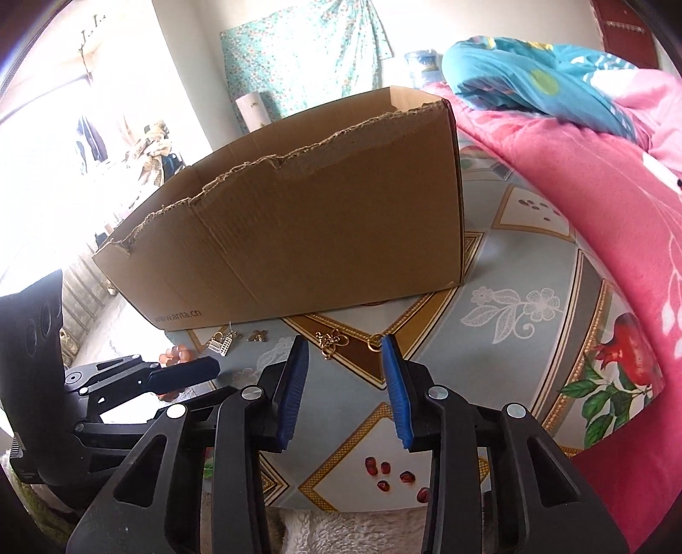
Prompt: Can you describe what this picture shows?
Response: A black gripper is pointed at a patterned surface holding an open box and a few small pieces of jewellery, with bright bedding beside it and a cloth hanging on the wall behind.

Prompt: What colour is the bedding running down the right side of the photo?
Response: It is mostly bright pink.

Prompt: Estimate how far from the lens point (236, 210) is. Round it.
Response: 13 cm.

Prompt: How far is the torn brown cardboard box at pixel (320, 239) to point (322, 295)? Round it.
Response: 5 cm.

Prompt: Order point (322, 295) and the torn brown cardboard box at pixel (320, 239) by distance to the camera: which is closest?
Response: The torn brown cardboard box at pixel (320, 239).

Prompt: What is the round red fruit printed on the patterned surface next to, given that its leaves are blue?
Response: The leaves are green, not blue.

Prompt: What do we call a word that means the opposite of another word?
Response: It is called an antonym.

